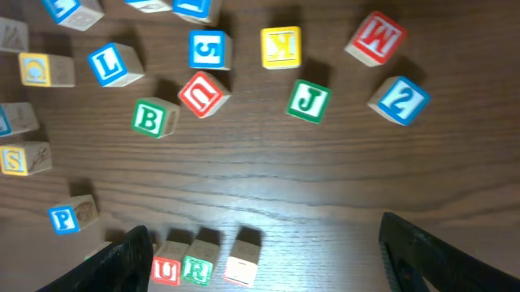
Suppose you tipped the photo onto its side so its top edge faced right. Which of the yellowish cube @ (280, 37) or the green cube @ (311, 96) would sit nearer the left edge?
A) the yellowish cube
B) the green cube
B
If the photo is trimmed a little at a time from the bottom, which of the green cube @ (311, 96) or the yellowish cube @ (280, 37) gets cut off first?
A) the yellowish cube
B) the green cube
B
